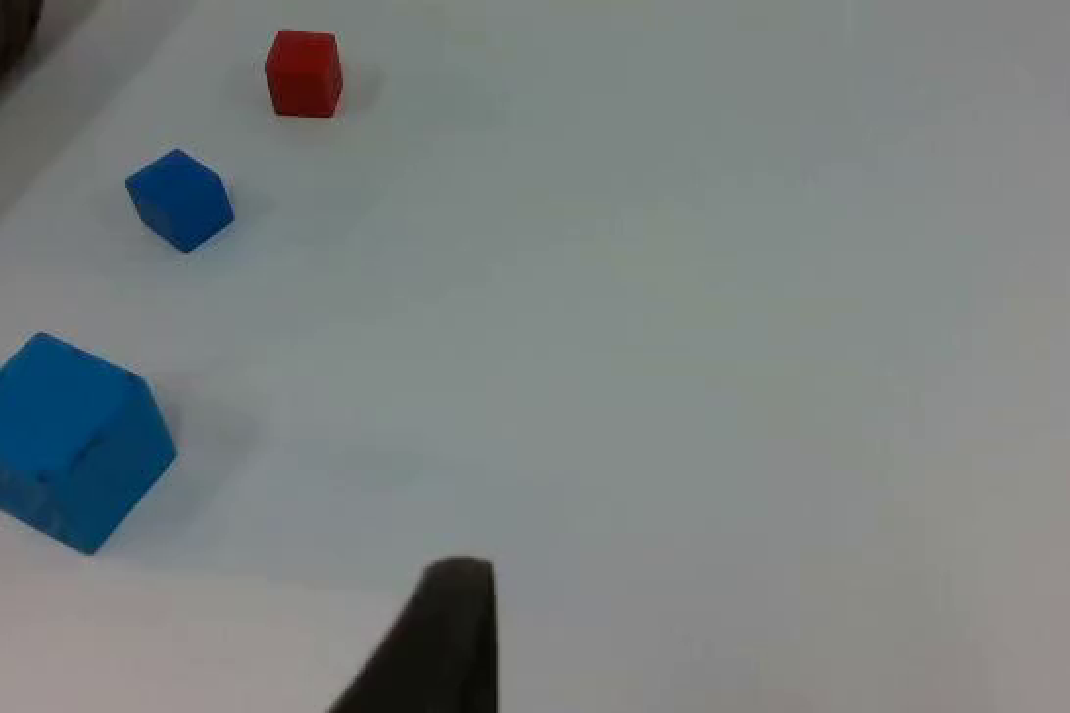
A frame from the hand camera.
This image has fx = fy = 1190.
Thinking about their actual sizes, which is smaller, the big blue cube at (61, 441) or the small red cube at (302, 71)?
the small red cube

Consider the small red cube at (302, 71). Is the big blue cube at (61, 441) to its right or its left in the image?
left

Which way does the small red cube at (302, 71) have to go in the picture to reach the big blue cube at (61, 441)? Up or down?
down

what's the camera-frame offset from the small blue cube at (183, 198) to the small red cube at (302, 71) (left/right, up/down, forward/back)? Use inches.
right by 1.6 inches / up by 2.6 inches / forward by 2.1 inches

